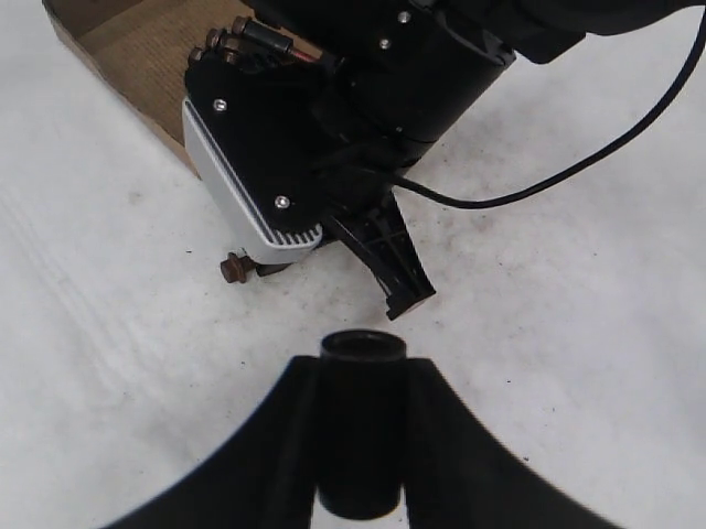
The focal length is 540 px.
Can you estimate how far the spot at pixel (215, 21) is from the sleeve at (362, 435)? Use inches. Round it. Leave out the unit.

15

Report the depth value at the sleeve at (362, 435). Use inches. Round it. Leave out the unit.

4

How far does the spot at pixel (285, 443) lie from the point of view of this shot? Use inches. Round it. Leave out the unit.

3

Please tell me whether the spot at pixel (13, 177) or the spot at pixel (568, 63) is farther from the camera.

spot at pixel (568, 63)

